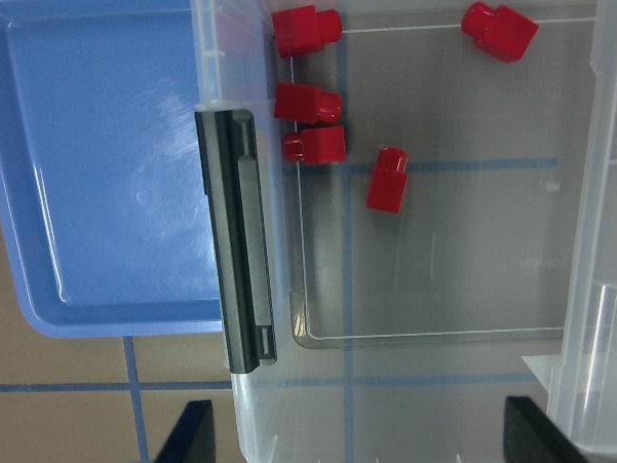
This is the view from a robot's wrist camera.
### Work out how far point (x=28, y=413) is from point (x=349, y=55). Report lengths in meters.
0.536 m.

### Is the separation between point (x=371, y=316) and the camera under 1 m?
Yep.

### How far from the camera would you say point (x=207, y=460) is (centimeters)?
13.9 cm.

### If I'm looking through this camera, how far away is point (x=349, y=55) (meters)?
0.436 m.

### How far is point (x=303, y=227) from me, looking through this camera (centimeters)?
48.0 cm.

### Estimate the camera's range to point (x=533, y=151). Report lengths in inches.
17.8 in.

